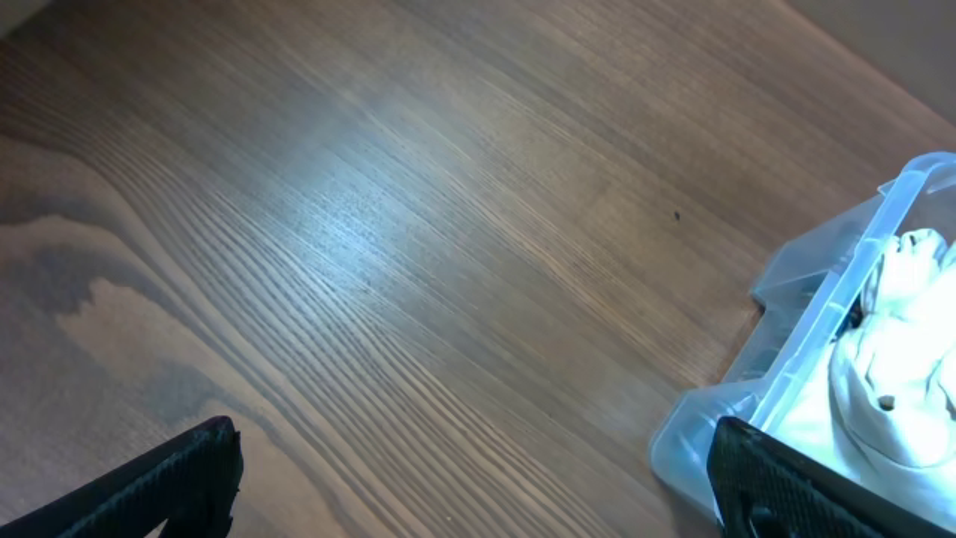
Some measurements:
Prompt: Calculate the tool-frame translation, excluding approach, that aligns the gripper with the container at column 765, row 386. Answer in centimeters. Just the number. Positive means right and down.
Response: [+17.0, +11.5]

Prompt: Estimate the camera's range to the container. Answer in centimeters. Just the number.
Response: 28.6

